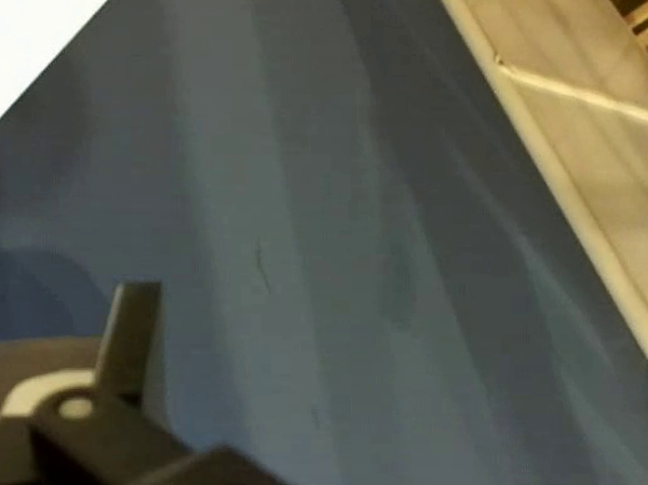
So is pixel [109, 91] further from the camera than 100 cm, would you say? no
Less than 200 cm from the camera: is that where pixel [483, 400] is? yes
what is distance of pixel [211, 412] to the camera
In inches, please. about 28.3 in
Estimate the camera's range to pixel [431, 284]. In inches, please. about 39.0 in
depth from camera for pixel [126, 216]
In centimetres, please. about 76.3 cm
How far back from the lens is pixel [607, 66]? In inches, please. about 40.0 in
